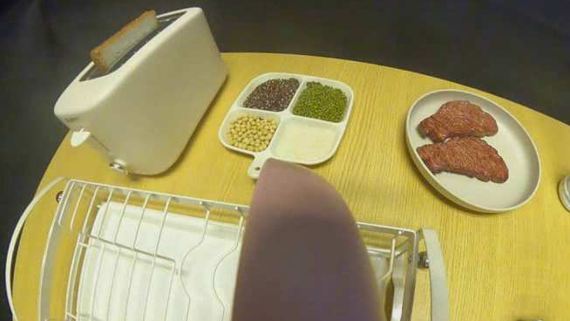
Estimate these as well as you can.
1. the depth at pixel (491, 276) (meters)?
0.222 meters
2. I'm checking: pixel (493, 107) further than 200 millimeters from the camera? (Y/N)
Y
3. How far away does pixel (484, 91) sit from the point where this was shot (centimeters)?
43.9 centimeters
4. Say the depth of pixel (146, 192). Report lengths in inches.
9.9 inches
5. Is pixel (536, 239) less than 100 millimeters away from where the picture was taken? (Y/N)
N
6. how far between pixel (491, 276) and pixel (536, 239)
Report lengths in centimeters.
9.6 centimeters
